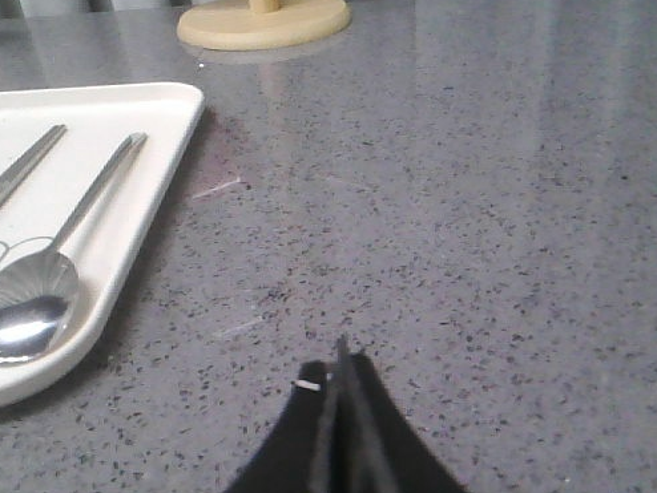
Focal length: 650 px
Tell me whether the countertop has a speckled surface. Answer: Yes, it's speckled
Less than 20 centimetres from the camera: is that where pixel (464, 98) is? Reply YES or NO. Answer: NO
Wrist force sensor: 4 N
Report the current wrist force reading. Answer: The wrist force sensor reads 4 N.
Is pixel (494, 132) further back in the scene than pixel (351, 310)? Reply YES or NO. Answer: YES
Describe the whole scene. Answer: A speckled grey countertop fills most of the view, with a white tray holding metal utensils, including a spoon, on the left. A round, light wooden base with an upright piece stands at the top. The dark tip of the gripper shows at the bottom.
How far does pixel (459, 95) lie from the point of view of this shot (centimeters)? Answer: The distance between the lens and pixel (459, 95) is 39.7 centimetres.
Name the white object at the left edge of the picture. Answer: A white tray
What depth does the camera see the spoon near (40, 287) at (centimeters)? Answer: The distance between the lens and the spoon near (40, 287) is 23.6 centimetres.
